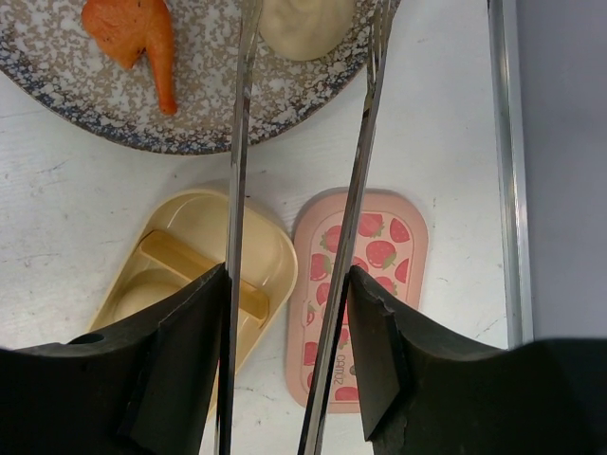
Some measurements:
The cream bun is the target. Which way does the speckled plate located at (57, 90) have to move in the image to reach it, right or left? Answer: right
Would moving the gripper ahead by 8 cm carry its fingertips past the speckled plate located at (57, 90)? True or false? Answer: false
